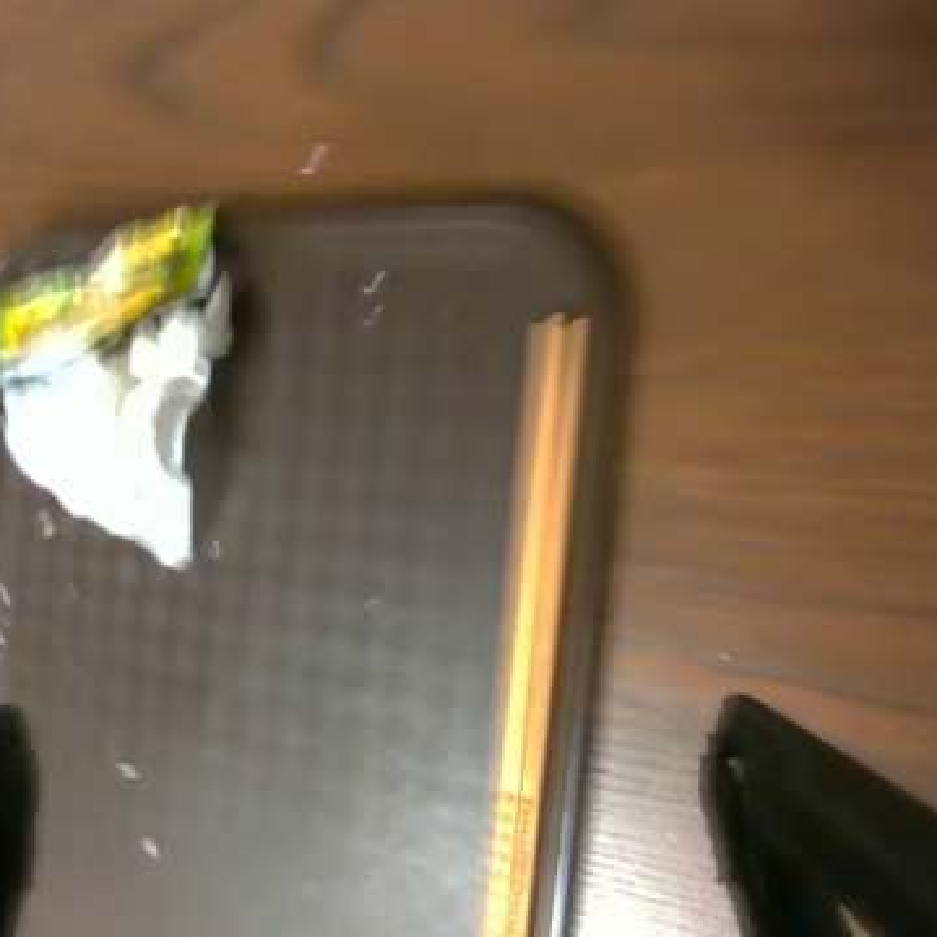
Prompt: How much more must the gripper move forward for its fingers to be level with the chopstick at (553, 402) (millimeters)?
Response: About 211 millimeters.

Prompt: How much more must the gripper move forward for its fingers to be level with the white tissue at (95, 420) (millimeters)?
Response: About 254 millimeters.

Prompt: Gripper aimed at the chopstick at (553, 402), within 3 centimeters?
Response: No.

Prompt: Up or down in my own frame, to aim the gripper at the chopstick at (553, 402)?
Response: Down.

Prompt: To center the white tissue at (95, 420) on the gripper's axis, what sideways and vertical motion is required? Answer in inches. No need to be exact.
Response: Left by 4 inches; down by 2 inches.

